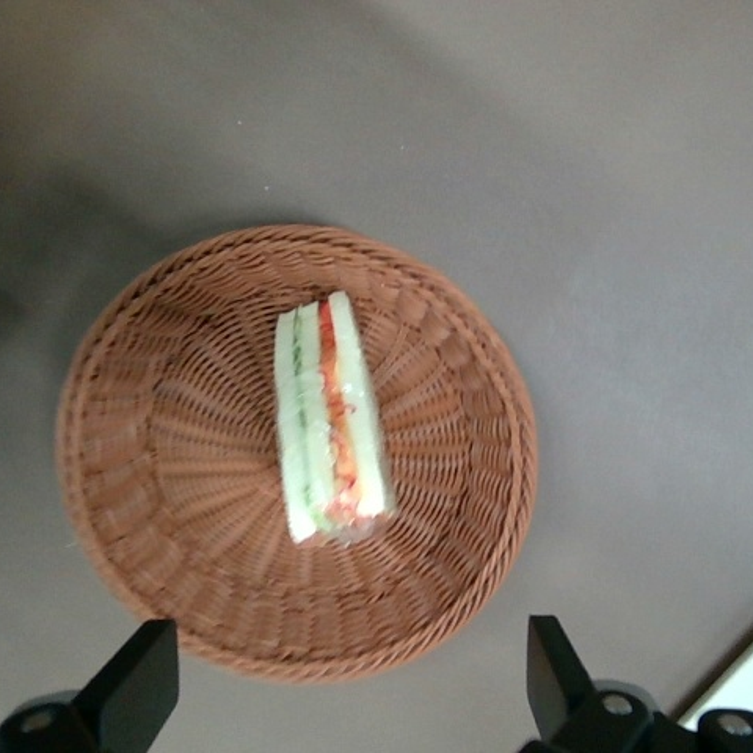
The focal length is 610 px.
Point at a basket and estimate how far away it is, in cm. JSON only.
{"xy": [168, 443], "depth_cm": 40.6}
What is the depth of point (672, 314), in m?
0.413
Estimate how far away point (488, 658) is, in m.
0.462
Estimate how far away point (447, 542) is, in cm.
42.1
